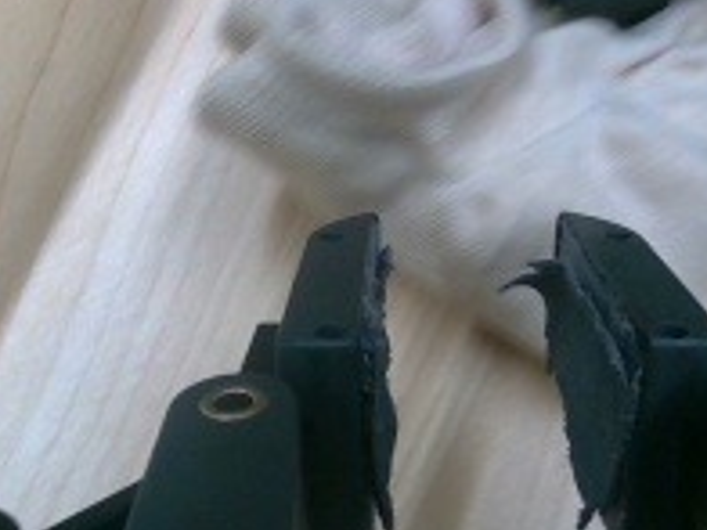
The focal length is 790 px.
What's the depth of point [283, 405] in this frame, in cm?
Somewhere near 7.4 cm.

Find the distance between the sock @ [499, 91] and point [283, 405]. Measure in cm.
Around 6.8 cm.

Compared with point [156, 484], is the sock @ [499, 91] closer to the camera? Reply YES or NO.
NO

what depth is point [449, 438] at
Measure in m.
I'd estimate 0.134 m.

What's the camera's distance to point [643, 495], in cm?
7.9 cm from the camera.

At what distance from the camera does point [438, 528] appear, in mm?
I'd say 128 mm.

